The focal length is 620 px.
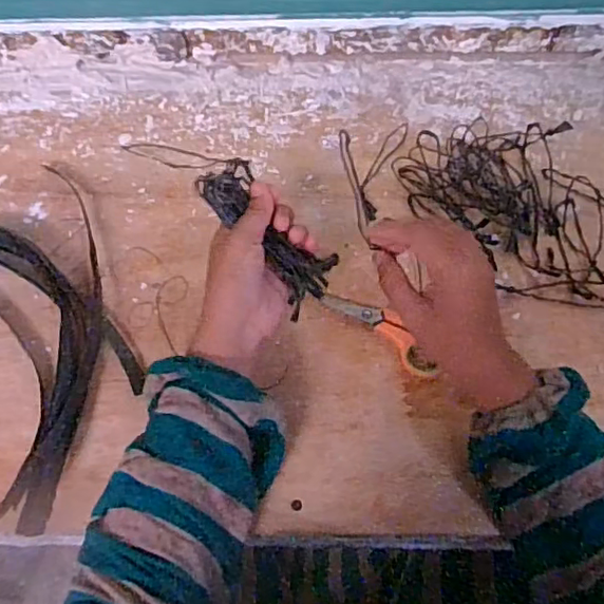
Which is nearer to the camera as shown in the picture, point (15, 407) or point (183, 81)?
point (15, 407)

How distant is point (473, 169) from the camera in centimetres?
57.6

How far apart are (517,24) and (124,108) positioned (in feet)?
1.327

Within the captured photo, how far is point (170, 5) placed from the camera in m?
0.658

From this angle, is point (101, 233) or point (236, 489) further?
point (101, 233)

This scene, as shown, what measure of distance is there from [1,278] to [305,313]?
0.267 meters

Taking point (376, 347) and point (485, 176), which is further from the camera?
point (485, 176)

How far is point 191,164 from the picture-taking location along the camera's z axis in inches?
23.58

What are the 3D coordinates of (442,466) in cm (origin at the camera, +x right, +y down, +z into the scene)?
(10.3, 12.0, 45.0)

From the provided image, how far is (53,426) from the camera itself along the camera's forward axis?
46.0 centimetres

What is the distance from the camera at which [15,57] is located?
2.172 feet

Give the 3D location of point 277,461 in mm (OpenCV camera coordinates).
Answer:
(-17, 113, 434)

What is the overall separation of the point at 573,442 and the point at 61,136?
0.537 m

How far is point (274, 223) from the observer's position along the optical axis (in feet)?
1.495

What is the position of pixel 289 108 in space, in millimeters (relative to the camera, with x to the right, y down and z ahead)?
(-12, -198, 631)

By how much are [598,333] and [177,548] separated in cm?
36.5

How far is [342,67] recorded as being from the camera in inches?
25.82

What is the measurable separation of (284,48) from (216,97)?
91 millimetres

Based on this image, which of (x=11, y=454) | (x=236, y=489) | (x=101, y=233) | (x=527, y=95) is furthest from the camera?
(x=527, y=95)

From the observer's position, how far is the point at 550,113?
0.621m

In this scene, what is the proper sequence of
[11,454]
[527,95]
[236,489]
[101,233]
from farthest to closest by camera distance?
[527,95]
[101,233]
[11,454]
[236,489]

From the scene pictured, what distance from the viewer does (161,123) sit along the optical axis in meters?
0.627

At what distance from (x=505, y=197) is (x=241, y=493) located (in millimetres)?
348
